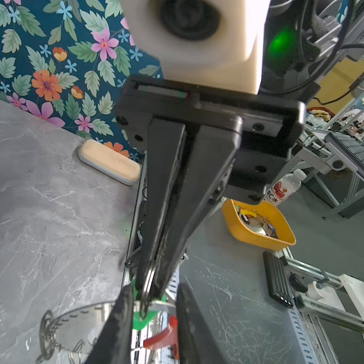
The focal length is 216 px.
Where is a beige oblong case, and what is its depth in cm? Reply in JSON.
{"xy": [109, 161], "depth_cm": 59.6}
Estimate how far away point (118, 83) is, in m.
0.637
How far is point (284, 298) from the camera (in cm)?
58.0
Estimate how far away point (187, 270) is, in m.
0.519
